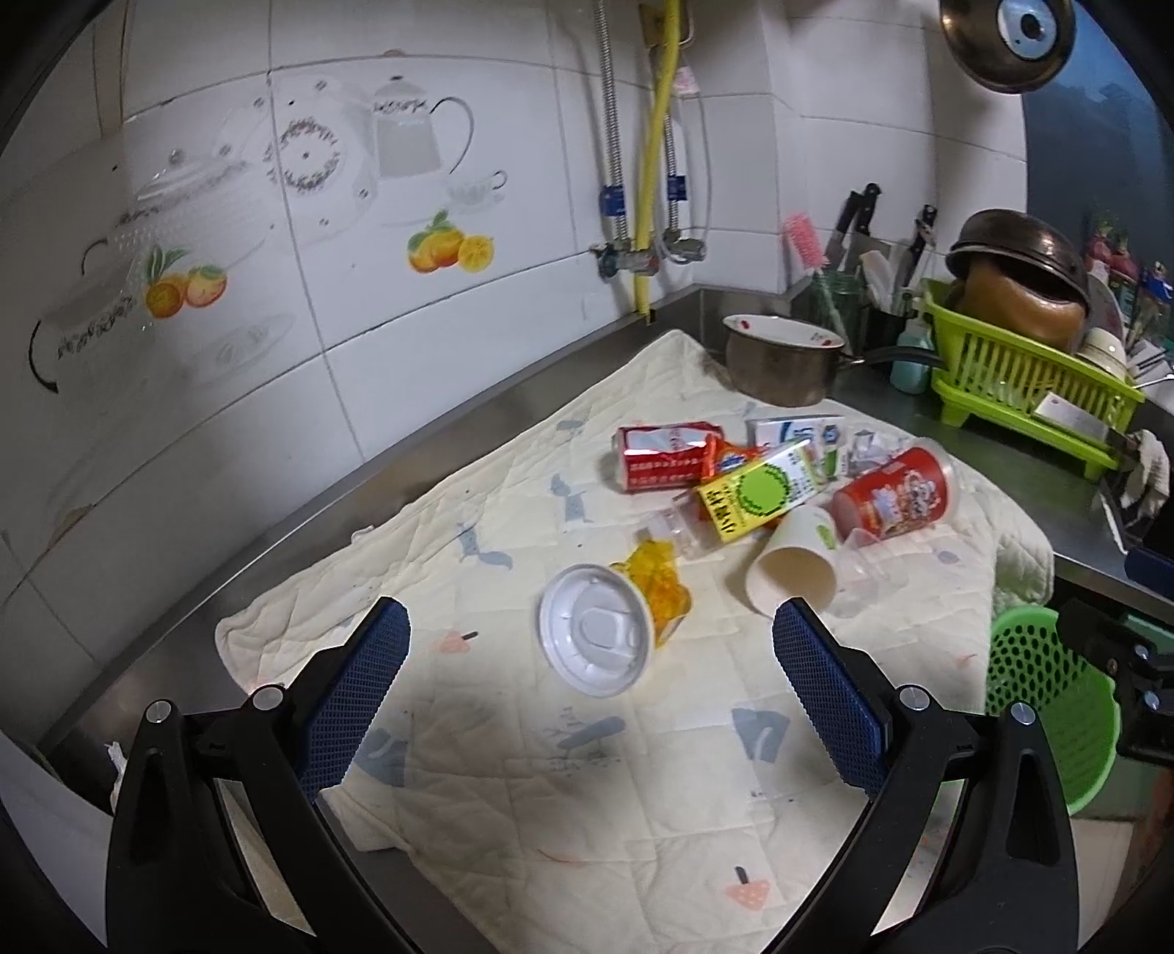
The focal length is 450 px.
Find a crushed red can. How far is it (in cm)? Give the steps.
Position in the image: (666, 455)
Edge pixels: (617, 460), (704, 453)
Apparent size = sqrt((704 - 617)^2 + (460 - 453)^2) = 87 px
Actual size ≈ 8.6 cm
Depth = focal length * actual size / apparent size = 450 * 8.6 / 87 = 44.5 cm
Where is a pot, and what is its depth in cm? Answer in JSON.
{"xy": [784, 362], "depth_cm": 55.2}
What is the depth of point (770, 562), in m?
0.329
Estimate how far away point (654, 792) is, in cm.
22.9
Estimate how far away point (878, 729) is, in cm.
5.9
